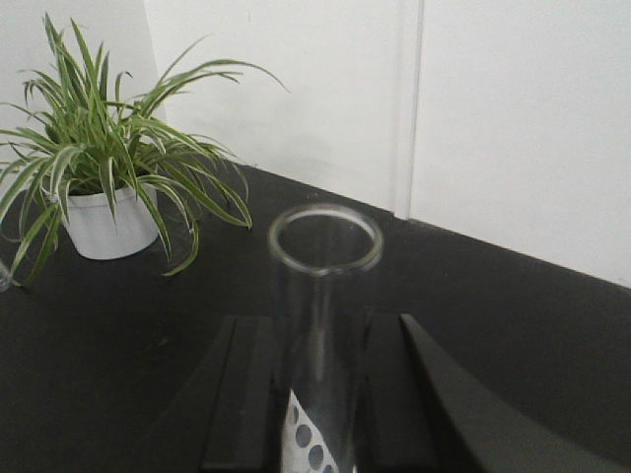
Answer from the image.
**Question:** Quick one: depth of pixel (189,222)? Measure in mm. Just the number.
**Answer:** 924

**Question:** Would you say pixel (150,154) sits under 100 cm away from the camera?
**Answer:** Yes

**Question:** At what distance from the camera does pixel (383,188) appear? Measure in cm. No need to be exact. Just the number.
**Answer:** 92

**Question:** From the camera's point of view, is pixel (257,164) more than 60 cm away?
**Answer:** Yes

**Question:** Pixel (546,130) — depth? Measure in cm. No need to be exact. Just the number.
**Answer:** 69

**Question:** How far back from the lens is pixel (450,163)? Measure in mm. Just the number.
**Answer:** 812

